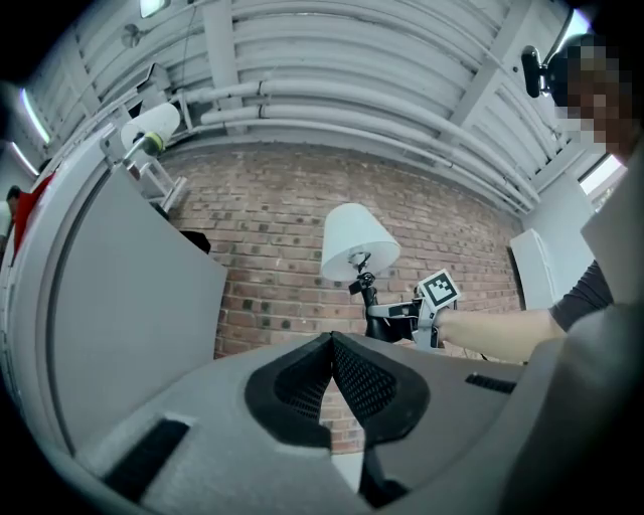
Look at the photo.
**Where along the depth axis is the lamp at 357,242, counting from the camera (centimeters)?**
approximately 34.4 cm

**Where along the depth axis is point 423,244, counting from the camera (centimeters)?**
approximately 76.1 cm

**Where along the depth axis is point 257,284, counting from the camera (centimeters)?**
approximately 58.5 cm

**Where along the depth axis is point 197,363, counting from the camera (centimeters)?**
approximately 31.1 cm

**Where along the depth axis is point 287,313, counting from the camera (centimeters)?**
approximately 55.9 cm

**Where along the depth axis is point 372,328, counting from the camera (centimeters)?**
approximately 34.0 cm

